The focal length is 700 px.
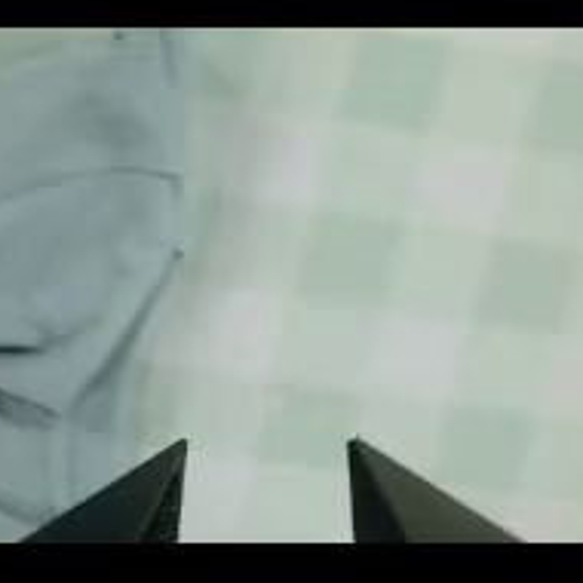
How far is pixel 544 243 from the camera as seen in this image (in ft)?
1.040

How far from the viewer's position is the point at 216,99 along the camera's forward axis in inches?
11.90

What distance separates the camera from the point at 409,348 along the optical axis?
0.317 m

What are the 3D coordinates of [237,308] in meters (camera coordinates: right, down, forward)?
(-0.024, 0.008, 0.311)

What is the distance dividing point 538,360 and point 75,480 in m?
0.217

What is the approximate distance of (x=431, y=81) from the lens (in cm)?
30.7

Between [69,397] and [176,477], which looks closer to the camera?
[176,477]

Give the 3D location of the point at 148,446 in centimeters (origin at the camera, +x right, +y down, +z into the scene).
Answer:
(-6.5, 7.1, 31.5)

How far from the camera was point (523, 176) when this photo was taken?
31.3cm

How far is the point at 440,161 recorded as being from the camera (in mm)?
310

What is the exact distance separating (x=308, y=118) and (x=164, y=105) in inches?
2.43

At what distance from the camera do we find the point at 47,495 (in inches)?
12.38

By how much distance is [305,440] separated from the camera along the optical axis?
1.048 ft

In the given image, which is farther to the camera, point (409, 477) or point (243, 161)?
point (243, 161)

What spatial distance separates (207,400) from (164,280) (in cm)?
5.7

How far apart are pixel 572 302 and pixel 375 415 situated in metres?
0.101

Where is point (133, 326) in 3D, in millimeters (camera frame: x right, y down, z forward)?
(-70, 16, 309)

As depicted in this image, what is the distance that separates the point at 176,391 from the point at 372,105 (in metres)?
0.151

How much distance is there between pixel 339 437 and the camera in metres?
0.320

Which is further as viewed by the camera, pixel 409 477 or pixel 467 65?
pixel 467 65

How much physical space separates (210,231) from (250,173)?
0.031 meters
